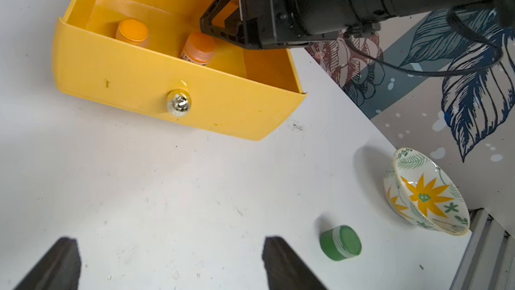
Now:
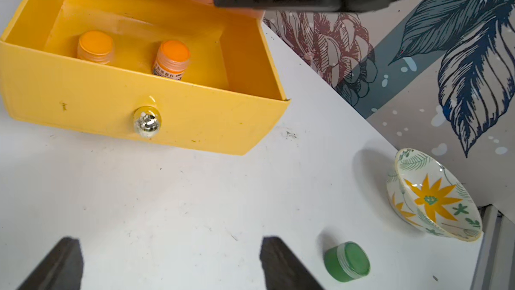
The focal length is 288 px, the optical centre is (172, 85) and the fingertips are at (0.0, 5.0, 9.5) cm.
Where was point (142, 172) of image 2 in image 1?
[160, 149]
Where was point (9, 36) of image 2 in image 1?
[69, 18]
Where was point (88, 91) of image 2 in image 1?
[130, 71]
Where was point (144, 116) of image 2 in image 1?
[177, 97]
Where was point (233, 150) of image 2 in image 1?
[250, 135]
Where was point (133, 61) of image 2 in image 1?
[165, 48]
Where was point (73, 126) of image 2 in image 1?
[111, 102]
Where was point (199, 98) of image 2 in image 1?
[226, 85]
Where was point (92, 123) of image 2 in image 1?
[129, 100]
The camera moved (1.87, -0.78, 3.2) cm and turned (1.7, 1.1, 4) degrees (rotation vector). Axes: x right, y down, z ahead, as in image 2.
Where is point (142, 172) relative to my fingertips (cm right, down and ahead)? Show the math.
In image 1: (160, 149)
Lens distortion: small
With the camera's turn undone = (160, 149) rotated by (-1.7, -1.1, -4) degrees = (159, 159)
Shift in x = 159 - 142 = 17 px
Pixels from centre = 159 - 172 = -13 px
Depth = (focal length * move right - pixels from centre * move ahead) / shift = (288 * 1.87 - (-13) * 3.2) / 17 = (538.56 - (-41.6)) / 17 = 580.16 / 17 = 34.1 cm
Right of the camera ~ -3.6 cm
Down from the camera ~ 9.7 cm
From the fingertips = (right, down, depth) - fingertips = (-3.6, 9.7, 34.1) - (0.0, 5.0, 9.5) = (-3.6, 4.7, 24.6) cm
Between the fingers? no
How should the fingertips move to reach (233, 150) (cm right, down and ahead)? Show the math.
In image 1: (250, 135)
Lens distortion: small, but non-square pixels can throw off triangulation
Depth ~ 26.7 cm
Right of the camera ~ 5.7 cm
Down from the camera ~ 5.6 cm
From the fingertips = (right, down, depth) - fingertips = (5.7, 5.6, 26.7) - (0.0, 5.0, 9.5) = (5.7, 0.6, 17.2) cm
Between the fingers? no
